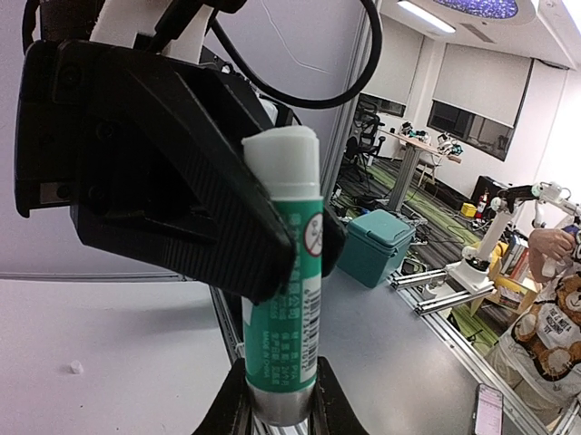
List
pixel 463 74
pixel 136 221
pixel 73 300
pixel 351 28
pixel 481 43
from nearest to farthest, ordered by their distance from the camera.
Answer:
pixel 136 221, pixel 73 300, pixel 351 28, pixel 481 43, pixel 463 74

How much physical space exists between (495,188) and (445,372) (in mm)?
4626

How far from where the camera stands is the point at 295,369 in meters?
0.071

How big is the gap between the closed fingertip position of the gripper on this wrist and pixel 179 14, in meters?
0.132

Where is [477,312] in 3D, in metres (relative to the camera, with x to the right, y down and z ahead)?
(1.639, 0.839, 2.153)

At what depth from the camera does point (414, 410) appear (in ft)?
1.649

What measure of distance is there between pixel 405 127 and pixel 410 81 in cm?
208.2

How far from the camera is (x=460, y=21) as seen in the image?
335.9cm

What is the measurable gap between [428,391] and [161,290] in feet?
2.180

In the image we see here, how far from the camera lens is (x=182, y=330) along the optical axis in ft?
1.992

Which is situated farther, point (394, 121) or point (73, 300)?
point (394, 121)

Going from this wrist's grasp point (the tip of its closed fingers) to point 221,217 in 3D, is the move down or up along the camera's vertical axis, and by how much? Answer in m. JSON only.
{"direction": "up", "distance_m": 0.052}

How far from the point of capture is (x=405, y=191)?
146.08 inches

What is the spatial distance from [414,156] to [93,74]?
151.65 inches

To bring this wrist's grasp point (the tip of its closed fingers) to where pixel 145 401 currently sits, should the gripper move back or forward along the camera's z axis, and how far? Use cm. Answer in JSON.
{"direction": "forward", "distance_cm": 34.1}

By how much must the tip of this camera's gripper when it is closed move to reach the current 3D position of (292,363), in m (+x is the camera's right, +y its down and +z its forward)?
(0.003, -0.015, -0.023)

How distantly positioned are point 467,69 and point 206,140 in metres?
6.068

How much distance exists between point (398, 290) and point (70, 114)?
36.85 inches

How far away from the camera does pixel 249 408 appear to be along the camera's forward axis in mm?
75

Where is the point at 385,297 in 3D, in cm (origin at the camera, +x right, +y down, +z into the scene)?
(29.5, 24.4, 82.9)

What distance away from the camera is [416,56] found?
4741 millimetres

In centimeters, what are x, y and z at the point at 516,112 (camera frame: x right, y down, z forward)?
(370.5, -158.2, 374.9)

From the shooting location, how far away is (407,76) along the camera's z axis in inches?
192.34

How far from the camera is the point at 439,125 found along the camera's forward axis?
523.1cm

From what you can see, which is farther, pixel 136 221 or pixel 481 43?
pixel 481 43

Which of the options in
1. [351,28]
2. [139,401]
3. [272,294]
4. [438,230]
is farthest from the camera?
[438,230]
